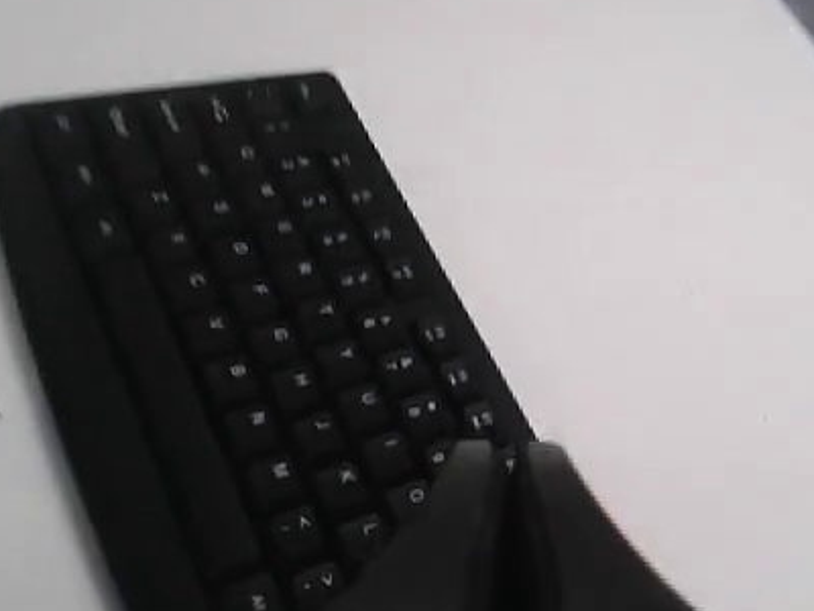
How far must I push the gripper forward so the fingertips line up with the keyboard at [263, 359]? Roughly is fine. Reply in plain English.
About 211 mm.

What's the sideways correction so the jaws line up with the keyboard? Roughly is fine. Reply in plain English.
About 78 mm left, I think.

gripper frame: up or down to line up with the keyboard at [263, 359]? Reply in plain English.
You'd move down.

